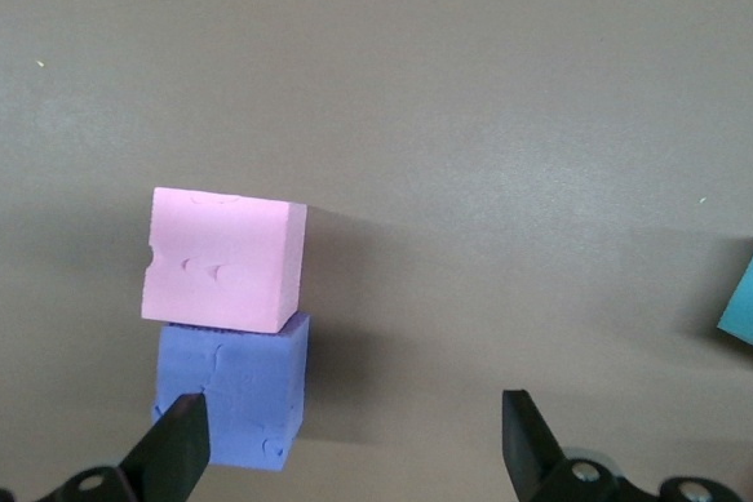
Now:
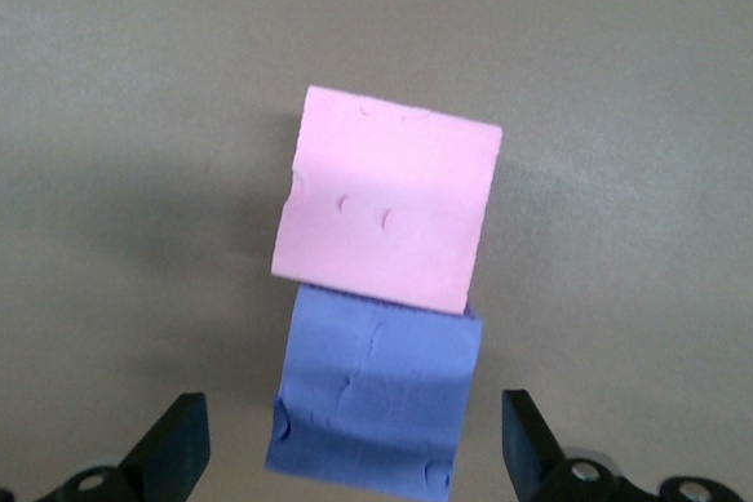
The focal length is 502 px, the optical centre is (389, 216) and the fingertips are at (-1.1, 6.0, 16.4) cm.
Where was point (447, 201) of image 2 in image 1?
[257, 257]
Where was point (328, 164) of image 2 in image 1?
[174, 239]
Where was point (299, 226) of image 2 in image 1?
[157, 283]
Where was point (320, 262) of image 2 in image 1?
[175, 307]
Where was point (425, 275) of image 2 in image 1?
[247, 308]
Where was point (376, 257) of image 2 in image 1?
[212, 299]
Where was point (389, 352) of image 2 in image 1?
[228, 365]
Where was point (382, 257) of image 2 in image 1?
[217, 299]
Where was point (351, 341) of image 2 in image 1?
[201, 359]
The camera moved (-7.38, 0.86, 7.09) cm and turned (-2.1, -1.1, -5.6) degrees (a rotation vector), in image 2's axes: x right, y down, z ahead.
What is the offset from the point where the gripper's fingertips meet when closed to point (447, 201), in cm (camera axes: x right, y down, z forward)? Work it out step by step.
Match in image 1: (257, 257)
Lens distortion: small
Without the rotation = (257, 257) rotated by (2.1, 1.1, 5.6) degrees = (265, 226)
Shift in x = 265 − 447 = -182 px
Pixels from centre = 265 − 389 = -124 px
Depth = (focal length × move right − pixels from centre × move ahead) / shift = (502 × (-7.38) − (-124) × 7.09) / (-182) = (-3704.76 − (-879.16)) / (-182) = -2825.6 / (-182) = 15.5 cm
Right of the camera = (x − centre x) × depth / focal length = (447 − 389) × 15.5 / 502 = 1.8 cm
Down from the camera = (y − centre y) × depth / focal length = (201 − 216) × 15.5 / 502 = -0.5 cm
From the fingertips = (right, down, depth) − fingertips = (1.8, -0.5, 15.5) − (-1.1, 6.0, 16.4) = (2.9, -6.5, -0.9) cm
Would the fingertips close on that exact spot? no
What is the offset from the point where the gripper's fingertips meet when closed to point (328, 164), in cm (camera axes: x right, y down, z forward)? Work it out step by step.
Match in image 1: (174, 239)
Lens distortion: small
Without the rotation = (174, 239) rotated by (2.1, 1.1, 5.6) degrees = (185, 200)
Shift in x = 185 − 328 = -143 px
Pixels from centre = 185 − 389 = -204 px
Depth = (focal length × move right − pixels from centre × move ahead) / shift = (502 × (-7.38) − (-204) × 7.09) / (-143) = (-3704.76 − (-1446.36)) / (-143) = -2258.4 / (-143) = 15.8 cm
Right of the camera = (x − centre x) × depth / focal length = (328 − 389) × 15.8 / 502 = -1.9 cm
Down from the camera = (y − centre y) × depth / focal length = (164 − 216) × 15.8 / 502 = -1.6 cm
From the fingertips = (right, down, depth) − fingertips = (-1.9, -1.6, 15.8) − (-1.1, 6.0, 16.4) = (-0.8, -7.6, -0.6) cm
Would the fingertips close on that exact spot? no
